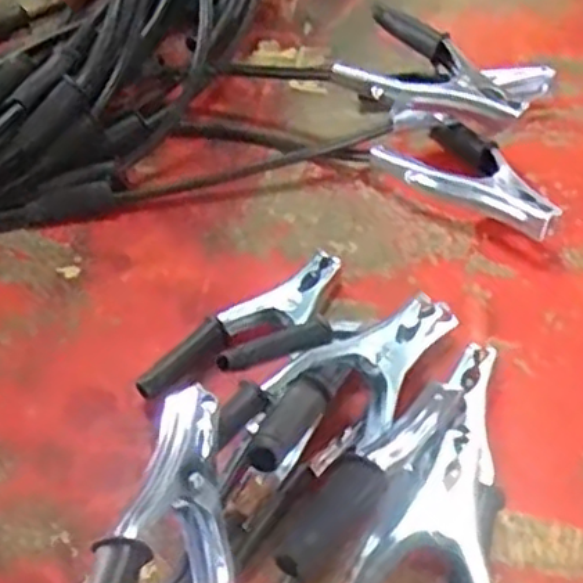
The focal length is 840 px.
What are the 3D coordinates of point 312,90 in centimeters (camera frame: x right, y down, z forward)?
(1.7, -16.4, 69.6)

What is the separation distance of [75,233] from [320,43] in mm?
284

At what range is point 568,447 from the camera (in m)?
0.460

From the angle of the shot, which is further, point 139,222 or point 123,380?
point 139,222

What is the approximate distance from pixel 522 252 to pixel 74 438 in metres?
0.307

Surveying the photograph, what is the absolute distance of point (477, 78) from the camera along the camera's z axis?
58.1 centimetres

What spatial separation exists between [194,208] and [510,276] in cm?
22.4

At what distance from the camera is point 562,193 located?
0.594m

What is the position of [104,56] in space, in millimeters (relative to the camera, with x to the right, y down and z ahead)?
(-142, -179, 646)

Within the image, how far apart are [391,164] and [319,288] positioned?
0.132 metres

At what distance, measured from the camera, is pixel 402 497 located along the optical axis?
1.365ft

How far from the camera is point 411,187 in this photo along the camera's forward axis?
0.596 m

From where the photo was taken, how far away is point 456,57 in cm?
60.0

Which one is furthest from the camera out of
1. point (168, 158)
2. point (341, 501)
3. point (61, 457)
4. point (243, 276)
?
point (168, 158)

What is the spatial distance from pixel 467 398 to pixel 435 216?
0.557ft

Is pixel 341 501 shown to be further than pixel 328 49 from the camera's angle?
No

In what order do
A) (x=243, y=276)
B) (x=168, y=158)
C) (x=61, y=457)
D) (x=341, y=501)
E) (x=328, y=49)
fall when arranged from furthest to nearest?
1. (x=328, y=49)
2. (x=168, y=158)
3. (x=243, y=276)
4. (x=61, y=457)
5. (x=341, y=501)

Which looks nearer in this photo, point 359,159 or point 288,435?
point 288,435

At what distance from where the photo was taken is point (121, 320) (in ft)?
1.777

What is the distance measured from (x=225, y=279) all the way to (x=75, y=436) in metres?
0.145

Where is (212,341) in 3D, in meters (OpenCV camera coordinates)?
(-0.047, 0.030, 0.500)

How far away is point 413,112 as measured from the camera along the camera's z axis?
61.0cm

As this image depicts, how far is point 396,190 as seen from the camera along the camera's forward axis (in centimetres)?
59.8
